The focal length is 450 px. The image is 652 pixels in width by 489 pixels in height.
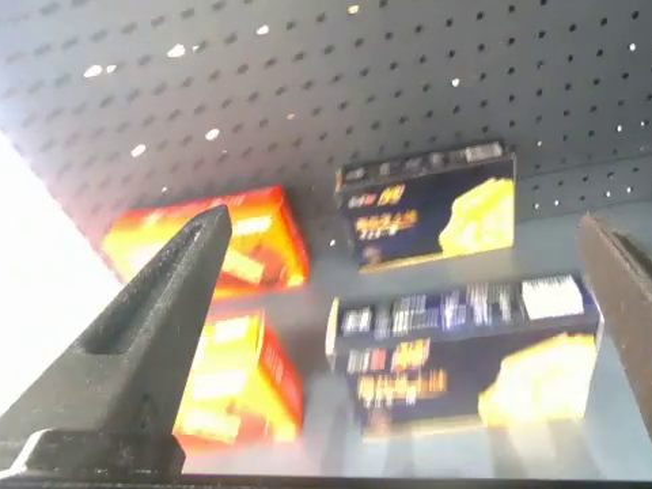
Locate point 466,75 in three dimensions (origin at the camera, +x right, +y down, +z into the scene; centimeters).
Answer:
(12.5, -14.9, 37.8)

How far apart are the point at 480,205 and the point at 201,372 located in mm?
285

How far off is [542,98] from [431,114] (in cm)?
10.2

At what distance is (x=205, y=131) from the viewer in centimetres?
42.3

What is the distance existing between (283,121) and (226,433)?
0.887 feet

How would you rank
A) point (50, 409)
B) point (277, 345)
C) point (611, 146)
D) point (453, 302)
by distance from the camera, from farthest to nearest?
point (611, 146) > point (277, 345) > point (453, 302) > point (50, 409)

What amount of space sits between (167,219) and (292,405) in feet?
0.724

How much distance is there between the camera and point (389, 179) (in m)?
0.401

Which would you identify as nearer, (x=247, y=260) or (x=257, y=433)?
(x=257, y=433)

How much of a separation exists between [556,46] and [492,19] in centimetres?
6.2

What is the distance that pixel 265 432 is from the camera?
1.102ft

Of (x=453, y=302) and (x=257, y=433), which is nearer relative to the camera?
(x=453, y=302)

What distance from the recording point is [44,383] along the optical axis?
0.069 metres

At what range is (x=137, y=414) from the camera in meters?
0.073

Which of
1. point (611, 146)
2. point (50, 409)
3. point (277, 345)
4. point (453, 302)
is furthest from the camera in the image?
point (611, 146)

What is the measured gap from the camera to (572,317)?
0.792 feet

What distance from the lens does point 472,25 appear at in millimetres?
354

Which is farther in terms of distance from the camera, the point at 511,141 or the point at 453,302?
the point at 511,141

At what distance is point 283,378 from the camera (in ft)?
1.067

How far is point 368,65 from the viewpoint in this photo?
14.93 inches

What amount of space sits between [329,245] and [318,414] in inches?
7.95

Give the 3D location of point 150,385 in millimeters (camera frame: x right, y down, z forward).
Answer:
(-29, 24, 76)

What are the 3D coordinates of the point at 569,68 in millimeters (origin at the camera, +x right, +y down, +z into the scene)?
(215, -155, 367)
